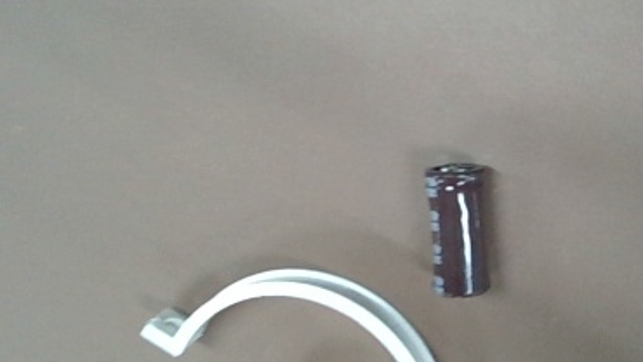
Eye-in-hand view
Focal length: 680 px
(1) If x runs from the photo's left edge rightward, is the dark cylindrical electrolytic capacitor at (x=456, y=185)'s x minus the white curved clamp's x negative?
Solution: no
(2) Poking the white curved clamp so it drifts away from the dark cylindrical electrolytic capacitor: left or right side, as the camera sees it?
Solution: right
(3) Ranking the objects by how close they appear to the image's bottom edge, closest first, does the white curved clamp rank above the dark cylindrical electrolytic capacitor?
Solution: yes
